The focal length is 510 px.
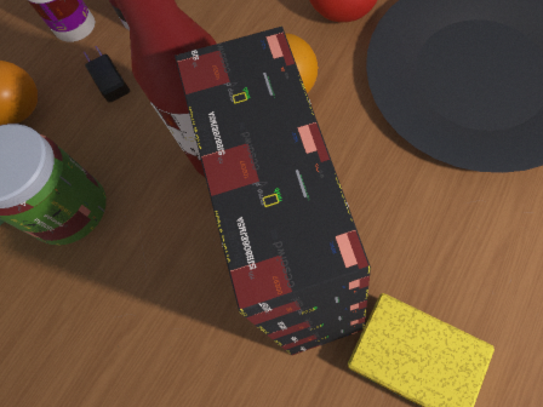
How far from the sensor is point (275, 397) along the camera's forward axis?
1.314ft

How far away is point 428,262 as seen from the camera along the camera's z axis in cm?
41.9

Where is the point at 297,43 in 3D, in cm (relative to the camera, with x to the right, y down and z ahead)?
(2.5, -14.4, 45.5)

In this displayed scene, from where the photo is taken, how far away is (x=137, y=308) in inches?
17.51

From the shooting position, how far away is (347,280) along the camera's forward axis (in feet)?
0.760

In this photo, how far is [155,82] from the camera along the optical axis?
13.56 inches

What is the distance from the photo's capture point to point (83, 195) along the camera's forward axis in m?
0.440

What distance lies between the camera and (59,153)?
416mm

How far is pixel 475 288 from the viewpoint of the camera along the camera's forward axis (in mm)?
404

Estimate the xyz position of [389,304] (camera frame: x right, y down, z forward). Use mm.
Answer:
(91, 77, 383)

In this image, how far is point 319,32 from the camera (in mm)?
524
